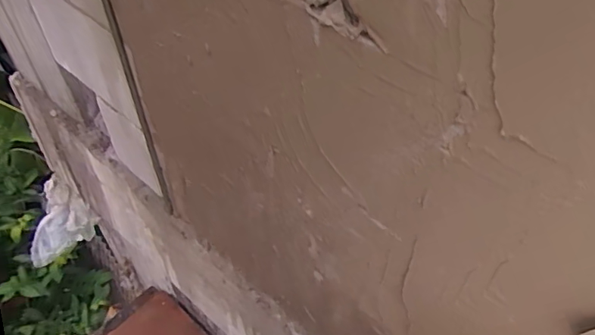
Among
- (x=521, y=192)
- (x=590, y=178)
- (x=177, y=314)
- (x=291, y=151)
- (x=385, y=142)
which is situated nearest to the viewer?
(x=590, y=178)

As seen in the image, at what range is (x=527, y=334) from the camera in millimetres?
459

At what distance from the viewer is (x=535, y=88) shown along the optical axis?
31.4cm

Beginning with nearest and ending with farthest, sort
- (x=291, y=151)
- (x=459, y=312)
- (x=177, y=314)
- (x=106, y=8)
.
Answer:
1. (x=459, y=312)
2. (x=291, y=151)
3. (x=106, y=8)
4. (x=177, y=314)

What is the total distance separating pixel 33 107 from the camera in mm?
1309

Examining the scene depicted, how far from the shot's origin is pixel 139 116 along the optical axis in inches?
33.19

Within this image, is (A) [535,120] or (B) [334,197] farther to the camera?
(B) [334,197]

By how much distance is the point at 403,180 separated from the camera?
0.454 m

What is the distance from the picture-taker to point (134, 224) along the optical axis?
1273mm

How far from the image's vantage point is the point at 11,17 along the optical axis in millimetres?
1021

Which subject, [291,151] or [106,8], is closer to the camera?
[291,151]

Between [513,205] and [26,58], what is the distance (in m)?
1.120

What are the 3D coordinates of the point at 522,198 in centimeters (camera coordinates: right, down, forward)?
(16.6, 2.3, 37.4)

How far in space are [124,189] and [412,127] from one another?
0.889m

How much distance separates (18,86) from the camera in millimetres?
1286

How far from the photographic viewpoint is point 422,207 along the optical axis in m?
0.459

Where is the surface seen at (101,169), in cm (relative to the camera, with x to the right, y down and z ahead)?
(-45.5, 0.4, 117.4)

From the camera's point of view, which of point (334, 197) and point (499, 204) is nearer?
point (499, 204)

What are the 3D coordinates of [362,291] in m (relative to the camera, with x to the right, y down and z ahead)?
(0.083, 0.156, 0.640)

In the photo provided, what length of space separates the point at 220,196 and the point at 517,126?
53.2cm

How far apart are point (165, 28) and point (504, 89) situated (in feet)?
1.359

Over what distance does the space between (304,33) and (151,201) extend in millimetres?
723

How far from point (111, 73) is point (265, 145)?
14.52 inches
